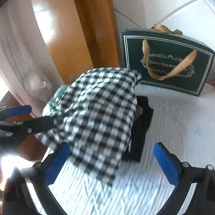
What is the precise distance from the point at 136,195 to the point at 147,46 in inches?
13.70

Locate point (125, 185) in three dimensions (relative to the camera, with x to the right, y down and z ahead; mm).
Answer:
(34, 161, 164)

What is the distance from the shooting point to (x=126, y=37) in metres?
0.221

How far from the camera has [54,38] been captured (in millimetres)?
366

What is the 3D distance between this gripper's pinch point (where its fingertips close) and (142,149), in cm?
12.1

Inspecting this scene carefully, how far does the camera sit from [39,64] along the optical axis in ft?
2.774

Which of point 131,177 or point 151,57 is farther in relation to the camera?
point 151,57

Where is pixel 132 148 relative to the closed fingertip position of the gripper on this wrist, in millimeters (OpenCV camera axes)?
(48, 50, 85)

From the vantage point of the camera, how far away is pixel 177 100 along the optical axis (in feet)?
0.896

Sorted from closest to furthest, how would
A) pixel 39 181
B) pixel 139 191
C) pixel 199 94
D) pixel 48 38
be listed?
pixel 39 181 < pixel 139 191 < pixel 199 94 < pixel 48 38

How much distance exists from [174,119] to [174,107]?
45 mm

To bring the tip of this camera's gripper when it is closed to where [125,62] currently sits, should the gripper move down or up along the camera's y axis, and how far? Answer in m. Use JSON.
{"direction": "up", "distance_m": 0.180}

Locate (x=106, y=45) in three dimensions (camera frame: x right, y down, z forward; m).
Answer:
(-0.010, -0.290, 0.416)

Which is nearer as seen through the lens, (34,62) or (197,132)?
(197,132)

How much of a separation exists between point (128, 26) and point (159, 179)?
0.545 meters

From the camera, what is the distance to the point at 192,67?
196mm

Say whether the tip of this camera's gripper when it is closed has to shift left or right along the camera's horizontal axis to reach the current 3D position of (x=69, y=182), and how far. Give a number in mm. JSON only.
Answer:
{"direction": "left", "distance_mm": 102}

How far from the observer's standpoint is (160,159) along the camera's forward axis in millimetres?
83

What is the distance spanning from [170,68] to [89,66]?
14.24 inches

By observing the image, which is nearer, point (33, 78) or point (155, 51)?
point (155, 51)

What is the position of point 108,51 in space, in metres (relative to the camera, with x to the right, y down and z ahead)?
(0.001, -0.268, 0.443)

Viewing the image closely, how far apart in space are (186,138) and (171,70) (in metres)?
0.192

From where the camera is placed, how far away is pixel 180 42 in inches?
6.36

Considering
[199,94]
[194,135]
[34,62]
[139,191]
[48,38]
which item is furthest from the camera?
[34,62]

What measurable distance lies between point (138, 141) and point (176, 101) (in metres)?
0.183

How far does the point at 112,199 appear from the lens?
0.476 feet

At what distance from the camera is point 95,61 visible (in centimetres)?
45.6
